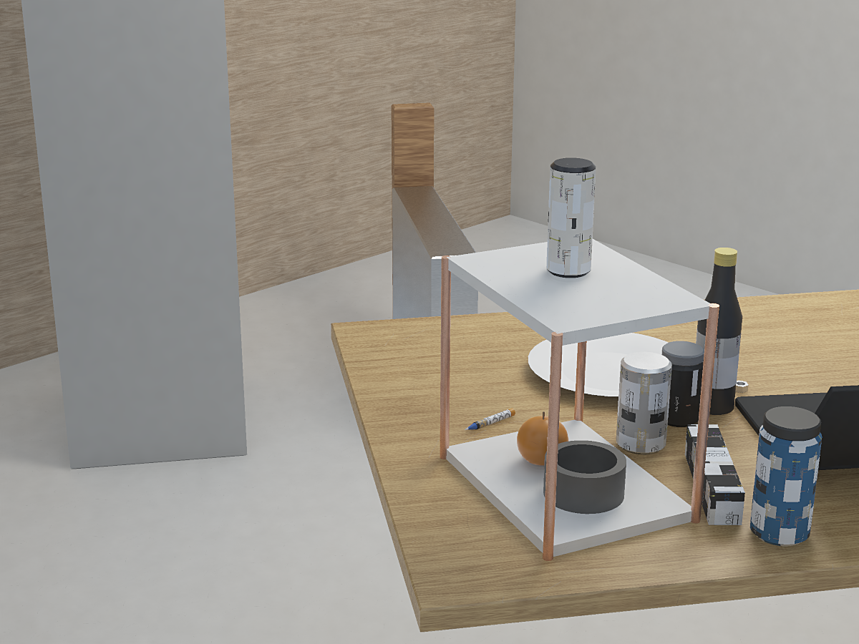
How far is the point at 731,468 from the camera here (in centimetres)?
167.1

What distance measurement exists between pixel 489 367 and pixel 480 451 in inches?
11.97

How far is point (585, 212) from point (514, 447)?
14.03 inches

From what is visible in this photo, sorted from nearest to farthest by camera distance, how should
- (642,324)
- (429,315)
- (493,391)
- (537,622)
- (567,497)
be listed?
(642,324) < (567,497) < (493,391) < (537,622) < (429,315)

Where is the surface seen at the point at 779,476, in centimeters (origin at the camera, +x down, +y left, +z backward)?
(17.4, -39.5, -155.4)

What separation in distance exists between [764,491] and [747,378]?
479 mm

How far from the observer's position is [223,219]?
321.6 cm

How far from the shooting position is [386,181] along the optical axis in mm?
4826

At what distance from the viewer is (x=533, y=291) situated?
157.9 cm

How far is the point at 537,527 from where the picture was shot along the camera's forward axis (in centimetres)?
159.8

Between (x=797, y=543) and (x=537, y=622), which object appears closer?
(x=797, y=543)

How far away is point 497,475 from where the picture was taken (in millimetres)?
1716

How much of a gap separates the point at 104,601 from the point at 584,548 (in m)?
1.56

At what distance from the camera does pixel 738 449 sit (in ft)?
5.96

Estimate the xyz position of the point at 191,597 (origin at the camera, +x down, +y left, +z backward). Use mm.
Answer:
(575, 496, -2861)

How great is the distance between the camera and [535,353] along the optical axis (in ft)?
6.79

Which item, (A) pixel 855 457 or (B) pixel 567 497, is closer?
(B) pixel 567 497
